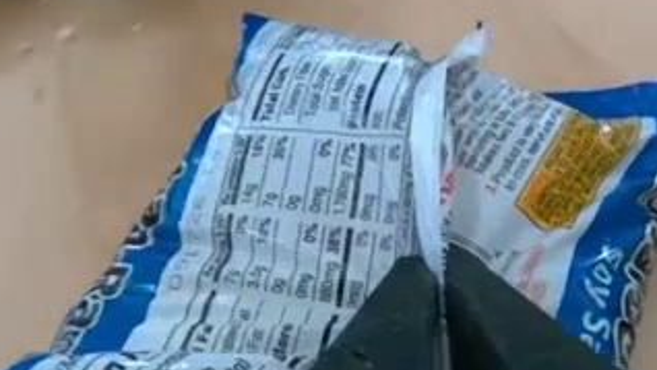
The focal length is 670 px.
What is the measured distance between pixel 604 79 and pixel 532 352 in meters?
0.12

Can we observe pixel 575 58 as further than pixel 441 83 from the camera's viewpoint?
Yes

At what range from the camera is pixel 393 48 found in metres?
0.15

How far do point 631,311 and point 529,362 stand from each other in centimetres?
6.4

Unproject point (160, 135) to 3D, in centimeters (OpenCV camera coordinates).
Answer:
(-4.5, -1.3, 18.1)

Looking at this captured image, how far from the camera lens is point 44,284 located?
15.3cm

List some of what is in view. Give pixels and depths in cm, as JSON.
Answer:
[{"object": "blue noodle packet", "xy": [325, 251], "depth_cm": 12.8}]

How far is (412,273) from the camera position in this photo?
0.10 m

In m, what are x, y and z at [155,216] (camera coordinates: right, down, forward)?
(-0.036, 0.007, 0.144)

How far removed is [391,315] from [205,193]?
2.75 inches

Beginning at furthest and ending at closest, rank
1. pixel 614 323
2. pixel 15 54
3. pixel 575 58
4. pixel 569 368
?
pixel 15 54 > pixel 575 58 > pixel 614 323 > pixel 569 368

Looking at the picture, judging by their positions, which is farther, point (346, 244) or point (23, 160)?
point (23, 160)

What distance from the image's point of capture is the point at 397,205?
12.8cm

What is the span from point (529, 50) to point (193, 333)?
0.11 m

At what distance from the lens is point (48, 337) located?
0.14 meters

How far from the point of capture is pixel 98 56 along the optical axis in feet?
0.69

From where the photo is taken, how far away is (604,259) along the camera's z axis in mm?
124

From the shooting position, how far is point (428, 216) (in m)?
0.11
